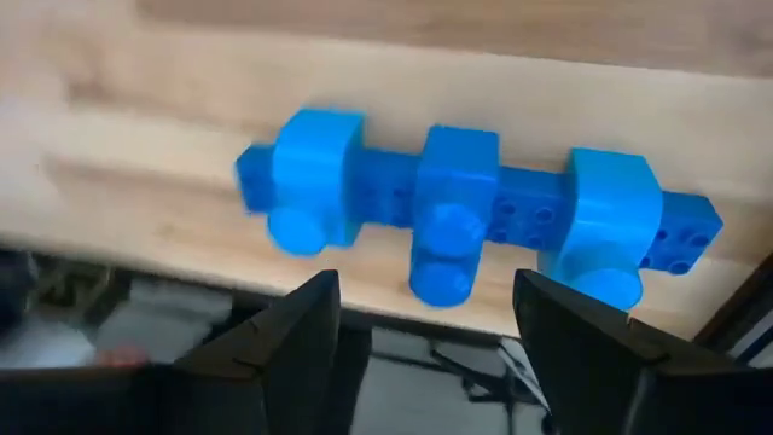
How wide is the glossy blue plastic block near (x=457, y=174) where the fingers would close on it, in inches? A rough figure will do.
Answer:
Approximately 1 in.
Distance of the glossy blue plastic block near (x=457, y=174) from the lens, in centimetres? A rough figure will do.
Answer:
Approximately 13 cm.
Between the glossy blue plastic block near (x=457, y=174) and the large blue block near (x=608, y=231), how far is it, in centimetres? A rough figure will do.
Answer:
Approximately 6 cm.
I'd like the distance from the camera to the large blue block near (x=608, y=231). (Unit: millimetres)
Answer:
Approximately 145 mm.
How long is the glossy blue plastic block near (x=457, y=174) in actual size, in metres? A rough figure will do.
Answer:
Approximately 0.07 m.
